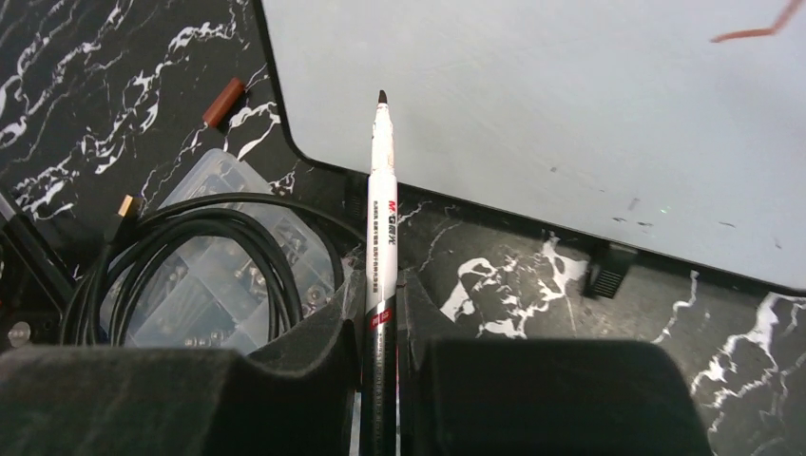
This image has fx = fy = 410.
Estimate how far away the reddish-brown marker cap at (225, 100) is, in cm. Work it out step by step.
Real size ≈ 4.1 cm
Endpoints: (207, 123), (240, 81)
Size in the image = sqrt((240 - 207)^2 + (123 - 81)^2) = 53 px
Distance = focal length * real size / size in the image = 410 * 4.1 / 53 = 31.7 cm
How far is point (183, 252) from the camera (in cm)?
25.6
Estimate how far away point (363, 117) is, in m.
0.225
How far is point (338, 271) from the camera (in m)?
0.218
